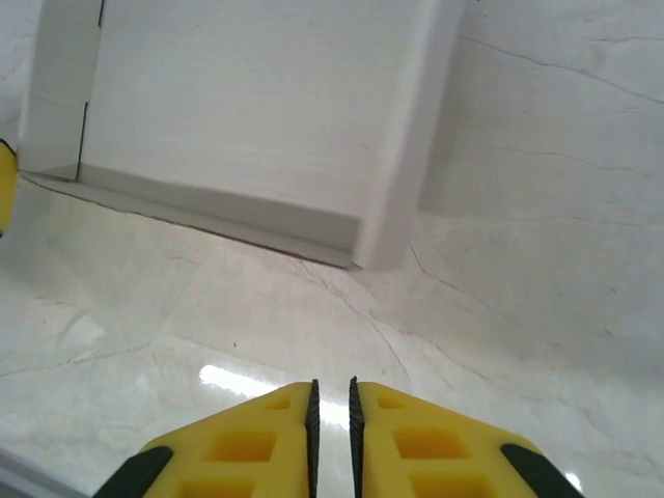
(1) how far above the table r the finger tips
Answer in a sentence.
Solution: The tips are 7.9 centimeters up.
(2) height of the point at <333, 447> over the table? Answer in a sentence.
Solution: Its height is 0.0 centimeters.
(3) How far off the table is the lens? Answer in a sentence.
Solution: It's 16.8 centimeters up.
